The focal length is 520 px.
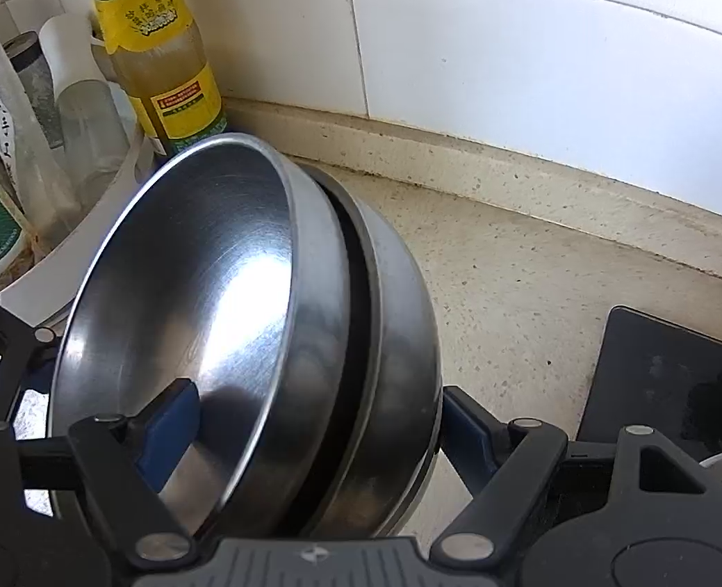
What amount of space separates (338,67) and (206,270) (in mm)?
244

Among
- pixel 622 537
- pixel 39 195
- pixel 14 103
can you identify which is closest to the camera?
pixel 622 537

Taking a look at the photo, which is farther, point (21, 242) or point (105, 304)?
point (21, 242)

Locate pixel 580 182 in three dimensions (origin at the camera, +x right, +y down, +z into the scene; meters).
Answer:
(0.142, -0.069, 0.309)

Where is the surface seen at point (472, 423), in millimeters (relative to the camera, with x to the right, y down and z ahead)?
(24, 28, 108)

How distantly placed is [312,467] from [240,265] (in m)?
0.07

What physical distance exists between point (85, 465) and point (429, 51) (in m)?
0.30

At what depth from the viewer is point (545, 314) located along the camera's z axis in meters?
0.30

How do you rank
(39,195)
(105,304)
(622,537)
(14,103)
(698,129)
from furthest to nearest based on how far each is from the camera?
(39,195), (14,103), (698,129), (105,304), (622,537)

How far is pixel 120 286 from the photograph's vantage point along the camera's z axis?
0.15 meters

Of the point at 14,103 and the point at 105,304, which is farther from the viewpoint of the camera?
the point at 14,103

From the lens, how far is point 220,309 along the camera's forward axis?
14.8cm

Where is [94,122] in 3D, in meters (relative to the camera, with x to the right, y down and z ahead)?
(-0.211, -0.136, 0.359)

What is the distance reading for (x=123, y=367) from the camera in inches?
5.79

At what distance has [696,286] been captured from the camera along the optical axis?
11.71 inches

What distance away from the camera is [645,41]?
0.738ft

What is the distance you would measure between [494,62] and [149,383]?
25.8cm

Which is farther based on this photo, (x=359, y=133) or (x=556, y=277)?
(x=359, y=133)

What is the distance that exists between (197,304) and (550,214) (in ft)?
0.87

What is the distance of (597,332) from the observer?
0.954 feet

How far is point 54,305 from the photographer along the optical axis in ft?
1.05

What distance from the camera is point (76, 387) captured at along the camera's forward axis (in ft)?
0.46
